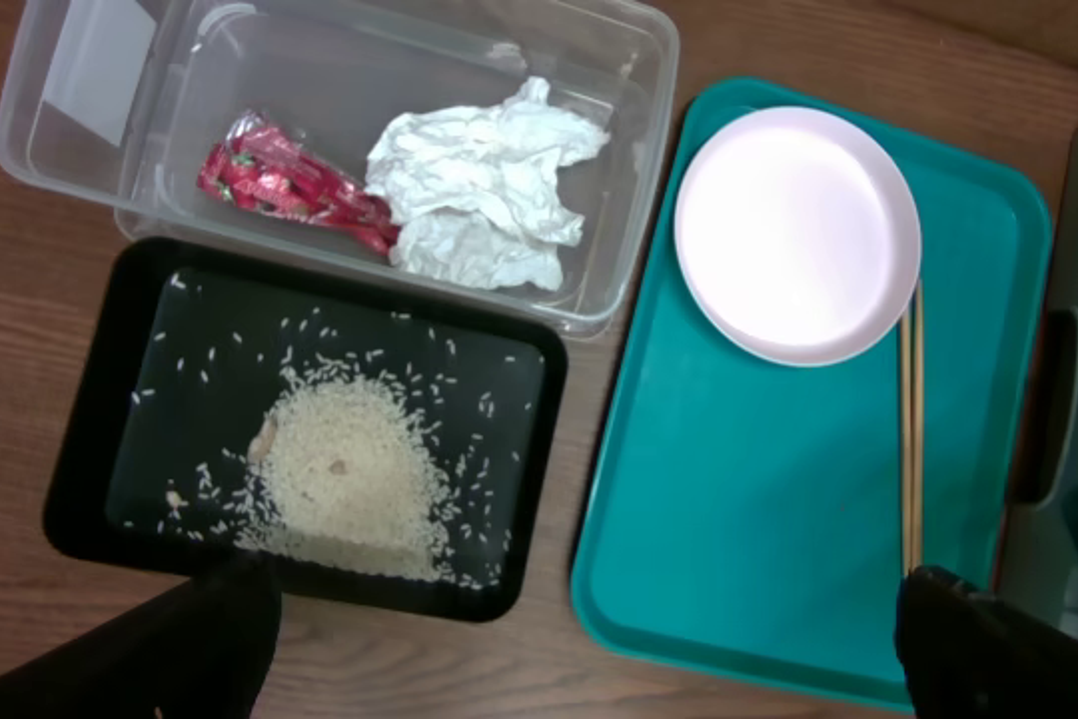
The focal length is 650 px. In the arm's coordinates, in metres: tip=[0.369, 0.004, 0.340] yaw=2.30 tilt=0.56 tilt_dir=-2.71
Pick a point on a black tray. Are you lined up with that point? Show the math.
Black tray: at (196, 418)
Going straight down, the gripper lands at: (492, 451)
Error right in the image ~ -0.185 m
Error up in the image ~ 0.019 m
Image right, in the arm's axes = (cos(yaw), sin(yaw)) = (cos(2.30), sin(2.30)) = (-0.666, 0.746)
Image up, in the arm's axes = (-sin(yaw), cos(yaw)) = (-0.746, -0.666)
Move = error right * image right + error up * image up = -0.185 * (-0.666, 0.746) + 0.019 * (-0.746, -0.666) = (0.109, -0.151) m
New position = tip + move = (0.369, 0.004) + (0.109, -0.151) = (0.478, -0.147) m
Length of the move = sqrt(0.109**2 + (-0.151)**2) = 0.186 m
Lined up (within 0.02 m)? 0.186 >= 0.02, so no
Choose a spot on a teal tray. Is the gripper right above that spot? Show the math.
Teal tray: at (737, 572)
Going straight down, the gripper lands at: (492, 451)
Error right in the image ~ 0.173 m
Error up in the image ~ -0.084 m
Image right, in the arm's axes = (cos(yaw), sin(yaw)) = (cos(2.30), sin(2.30)) = (-0.666, 0.746)
Image up, in the arm's axes = (-sin(yaw), cos(yaw)) = (-0.746, -0.666)
Move = error right * image right + error up * image up = 0.173 * (-0.666, 0.746) + (-0.084) * (-0.746, -0.666) = (-0.053, 0.185) m
New position = tip + move = (0.369, 0.004) + (-0.053, 0.185) = (0.316, 0.189) m
Length of the move = sqrt((-0.053)**2 + 0.185**2) = 0.192 m
Lined up (within 0.02 m)? 0.192 >= 0.02, so no
